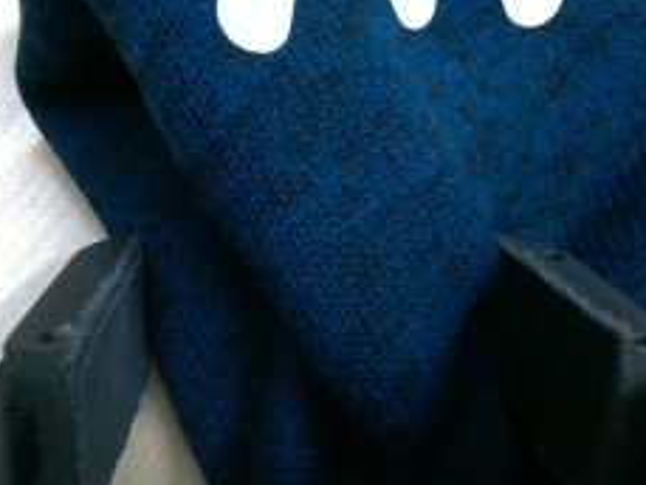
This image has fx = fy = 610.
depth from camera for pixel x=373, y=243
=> 8.2 centimetres
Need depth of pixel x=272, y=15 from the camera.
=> 7.8 centimetres
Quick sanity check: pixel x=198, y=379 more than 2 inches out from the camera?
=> Yes
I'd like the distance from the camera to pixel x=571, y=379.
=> 8.0 centimetres
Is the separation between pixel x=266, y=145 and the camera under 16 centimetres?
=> Yes
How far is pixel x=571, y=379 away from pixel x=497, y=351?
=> 1.7 centimetres
